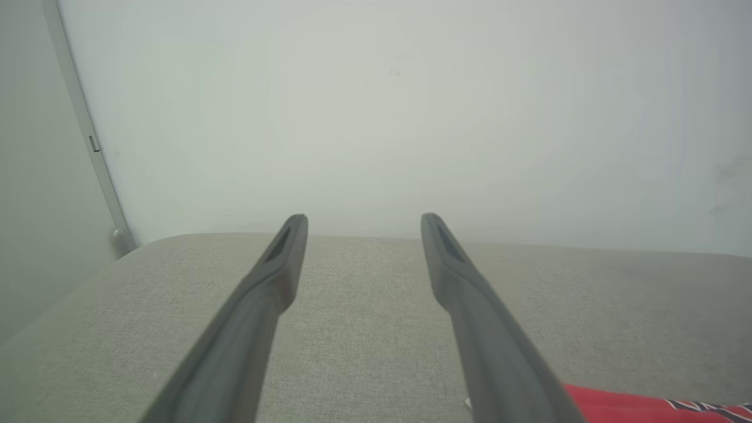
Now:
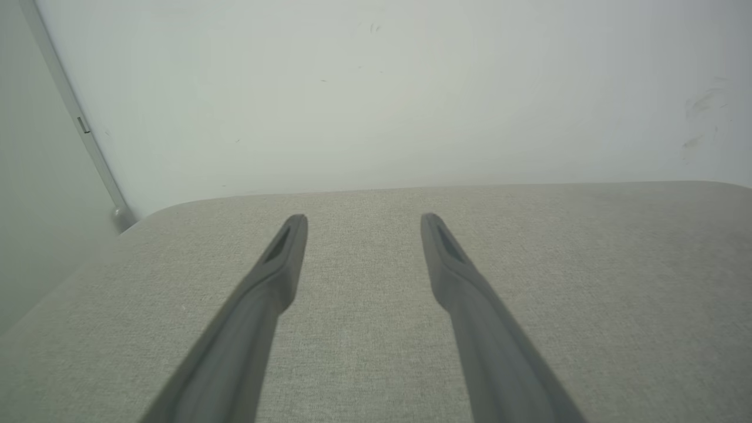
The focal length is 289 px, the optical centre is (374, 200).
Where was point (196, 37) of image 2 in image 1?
[214, 68]
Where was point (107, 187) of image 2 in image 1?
[110, 206]
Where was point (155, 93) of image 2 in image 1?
[168, 118]
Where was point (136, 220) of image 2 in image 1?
[136, 245]
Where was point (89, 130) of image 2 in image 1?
[99, 149]
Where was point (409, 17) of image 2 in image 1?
[428, 62]
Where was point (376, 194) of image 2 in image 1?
[381, 243]
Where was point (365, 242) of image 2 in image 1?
[364, 305]
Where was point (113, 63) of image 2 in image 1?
[129, 86]
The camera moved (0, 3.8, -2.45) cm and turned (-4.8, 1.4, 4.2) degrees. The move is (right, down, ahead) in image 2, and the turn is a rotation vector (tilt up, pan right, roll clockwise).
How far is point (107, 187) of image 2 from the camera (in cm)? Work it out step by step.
In image 1: (110, 206)
Lens distortion: too large to triangulate
Depth by eye ~ 68.5 cm
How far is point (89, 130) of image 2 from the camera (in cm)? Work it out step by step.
In image 1: (99, 149)
Lens distortion: too large to triangulate
Depth by eye ~ 63.9 cm
